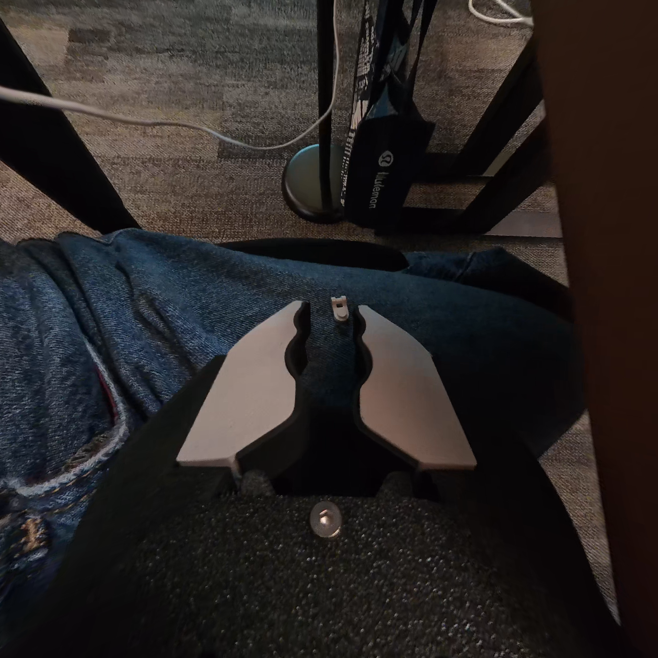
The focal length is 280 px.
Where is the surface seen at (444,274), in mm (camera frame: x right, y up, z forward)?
(103, 49, 248)

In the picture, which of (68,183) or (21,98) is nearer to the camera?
(21,98)

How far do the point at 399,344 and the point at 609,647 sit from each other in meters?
0.073

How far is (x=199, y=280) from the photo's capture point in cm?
15.8

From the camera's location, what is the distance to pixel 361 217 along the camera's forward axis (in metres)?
0.645

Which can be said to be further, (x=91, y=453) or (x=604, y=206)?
(x=91, y=453)

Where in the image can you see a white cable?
(142, 121)

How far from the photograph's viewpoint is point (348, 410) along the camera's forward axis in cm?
13.4

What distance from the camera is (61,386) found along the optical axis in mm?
102

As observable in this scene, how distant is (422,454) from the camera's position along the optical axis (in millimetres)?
64

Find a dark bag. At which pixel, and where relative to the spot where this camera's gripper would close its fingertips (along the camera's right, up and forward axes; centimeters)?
(388, 171), offset (10.7, 27.6, 35.8)

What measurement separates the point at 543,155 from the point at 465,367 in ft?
2.015

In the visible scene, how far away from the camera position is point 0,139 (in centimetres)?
14.8

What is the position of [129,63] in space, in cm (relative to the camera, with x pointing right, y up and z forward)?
(-63.8, 84.8, 88.2)

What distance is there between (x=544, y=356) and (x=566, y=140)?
148mm

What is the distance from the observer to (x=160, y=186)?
80.5 cm

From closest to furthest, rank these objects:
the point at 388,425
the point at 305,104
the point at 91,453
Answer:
the point at 388,425
the point at 91,453
the point at 305,104

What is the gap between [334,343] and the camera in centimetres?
14.6

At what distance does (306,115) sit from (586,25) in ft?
3.399
